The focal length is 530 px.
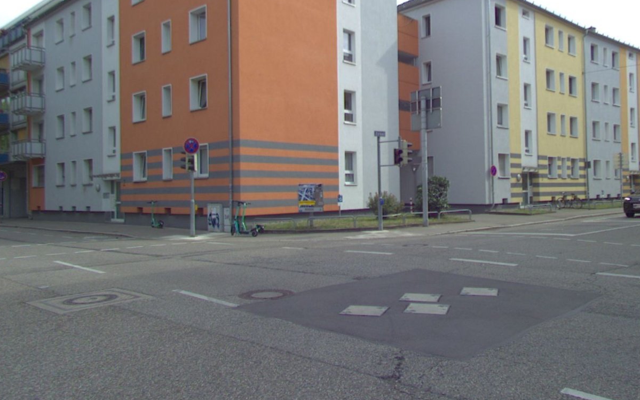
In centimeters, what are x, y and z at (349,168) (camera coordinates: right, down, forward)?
(143, -145, 2514)

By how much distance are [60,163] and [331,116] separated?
17986 mm

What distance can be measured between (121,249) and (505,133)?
2087 cm

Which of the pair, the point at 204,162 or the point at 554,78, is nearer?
the point at 204,162

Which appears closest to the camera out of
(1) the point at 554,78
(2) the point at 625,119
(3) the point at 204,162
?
(3) the point at 204,162

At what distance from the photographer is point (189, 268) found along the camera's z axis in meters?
11.9

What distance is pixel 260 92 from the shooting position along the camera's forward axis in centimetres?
2090

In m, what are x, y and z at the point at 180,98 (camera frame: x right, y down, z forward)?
(-5.92, -4.22, 23.12)

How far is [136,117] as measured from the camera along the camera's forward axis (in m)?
26.3

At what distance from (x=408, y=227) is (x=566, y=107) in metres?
19.9

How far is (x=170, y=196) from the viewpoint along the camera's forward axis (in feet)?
78.0

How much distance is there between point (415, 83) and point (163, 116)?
1480cm

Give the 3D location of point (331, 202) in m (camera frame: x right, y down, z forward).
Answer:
(0.56, 0.10, 23.75)

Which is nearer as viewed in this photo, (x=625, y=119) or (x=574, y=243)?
(x=574, y=243)

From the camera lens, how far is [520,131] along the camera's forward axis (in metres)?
30.4

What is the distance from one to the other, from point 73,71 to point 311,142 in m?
16.9

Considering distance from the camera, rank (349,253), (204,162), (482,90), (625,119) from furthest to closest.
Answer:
(625,119)
(482,90)
(204,162)
(349,253)

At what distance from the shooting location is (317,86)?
75.9 feet

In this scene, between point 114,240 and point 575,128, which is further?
point 575,128

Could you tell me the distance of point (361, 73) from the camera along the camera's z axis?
991 inches

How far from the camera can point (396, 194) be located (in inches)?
1065

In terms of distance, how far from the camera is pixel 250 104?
67.5 feet

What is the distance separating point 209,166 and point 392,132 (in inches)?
388
